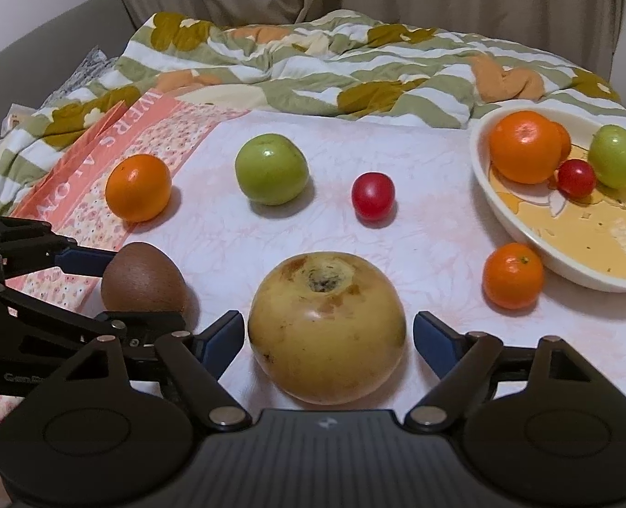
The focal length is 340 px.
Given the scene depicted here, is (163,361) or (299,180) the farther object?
(299,180)

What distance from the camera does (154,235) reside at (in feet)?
0.832

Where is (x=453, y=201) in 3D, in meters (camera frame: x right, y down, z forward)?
(0.102, -0.037, 0.232)

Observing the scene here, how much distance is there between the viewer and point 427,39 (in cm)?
88.7

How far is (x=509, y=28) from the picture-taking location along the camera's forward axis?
0.947 meters

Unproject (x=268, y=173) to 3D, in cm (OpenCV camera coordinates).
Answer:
(-3.0, -5.4, 22.3)

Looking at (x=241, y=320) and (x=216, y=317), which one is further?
(x=216, y=317)

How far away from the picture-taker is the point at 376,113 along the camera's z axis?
1.987 ft

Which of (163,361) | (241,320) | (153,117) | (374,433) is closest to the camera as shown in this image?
(374,433)

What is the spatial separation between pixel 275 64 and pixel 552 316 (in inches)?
35.62

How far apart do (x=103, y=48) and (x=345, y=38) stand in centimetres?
110.7

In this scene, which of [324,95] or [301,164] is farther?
[324,95]

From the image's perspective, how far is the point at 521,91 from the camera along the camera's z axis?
25.43 inches

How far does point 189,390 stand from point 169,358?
18 millimetres

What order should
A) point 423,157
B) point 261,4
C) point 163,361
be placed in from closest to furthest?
point 163,361 < point 423,157 < point 261,4

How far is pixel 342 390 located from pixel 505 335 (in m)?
0.104

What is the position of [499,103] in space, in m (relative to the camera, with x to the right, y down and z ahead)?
(0.425, -0.341, 0.645)

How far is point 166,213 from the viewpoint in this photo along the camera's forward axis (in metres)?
0.268

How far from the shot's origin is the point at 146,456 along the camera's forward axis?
0.145 ft

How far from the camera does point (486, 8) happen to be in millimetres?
918

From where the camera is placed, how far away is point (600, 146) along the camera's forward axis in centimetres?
19.3

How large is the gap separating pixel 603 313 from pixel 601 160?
129 millimetres

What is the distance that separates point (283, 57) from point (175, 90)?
30.8cm
